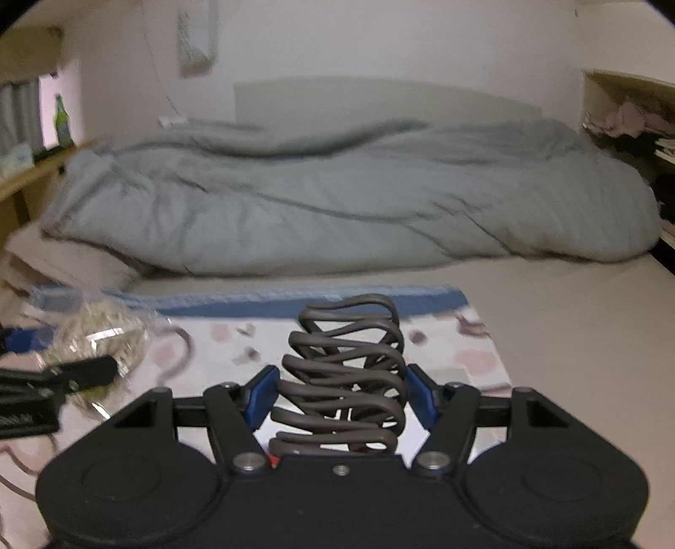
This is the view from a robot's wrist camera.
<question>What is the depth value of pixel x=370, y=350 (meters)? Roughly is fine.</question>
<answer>0.13 meters</answer>
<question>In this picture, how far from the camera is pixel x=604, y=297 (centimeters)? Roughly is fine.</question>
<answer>53 centimeters</answer>
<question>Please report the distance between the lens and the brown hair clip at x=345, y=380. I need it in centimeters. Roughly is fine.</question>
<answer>12 centimeters</answer>
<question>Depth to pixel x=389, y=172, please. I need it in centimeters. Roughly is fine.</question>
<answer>68 centimeters</answer>
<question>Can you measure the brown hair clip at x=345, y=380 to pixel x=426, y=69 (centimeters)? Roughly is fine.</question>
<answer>114 centimeters</answer>
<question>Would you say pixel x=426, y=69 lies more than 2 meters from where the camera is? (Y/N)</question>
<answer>N</answer>
